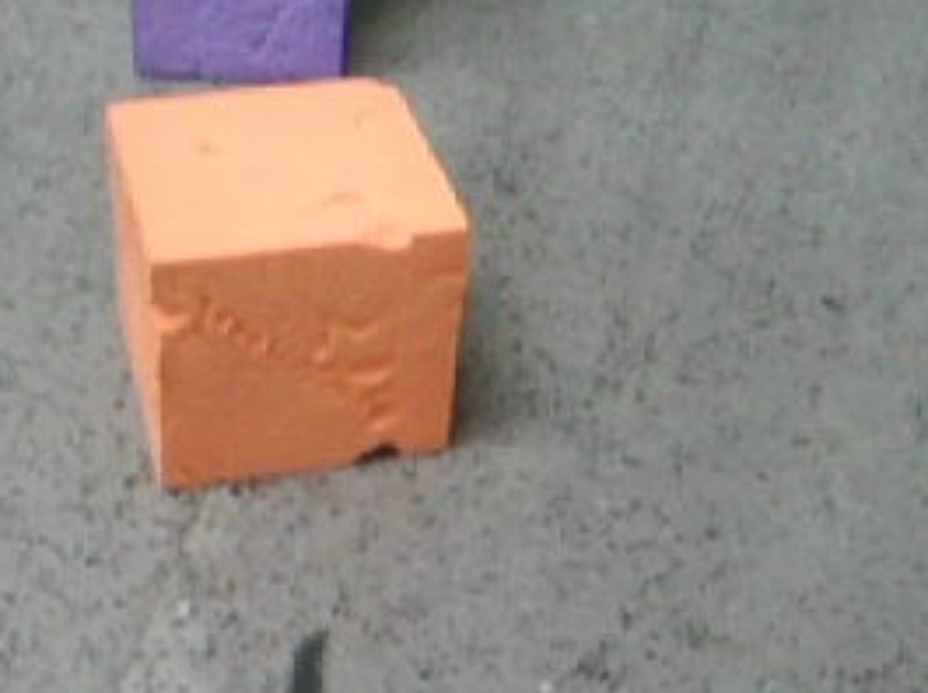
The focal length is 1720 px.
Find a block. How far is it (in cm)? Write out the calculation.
Pixel: (288, 218)
Edge pixels: (273, 90), (318, 465)
Span in pixels = √((318 − 273)² + (465 − 90)²) = 378 px
Actual span ≈ 8.0 cm
Distance from the camera = focal length × actual span / span in pixels = 1720 × 8.0 / 378 = 36.4 cm
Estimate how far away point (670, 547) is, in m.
0.35
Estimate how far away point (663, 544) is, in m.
0.35
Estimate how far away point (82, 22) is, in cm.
51.6
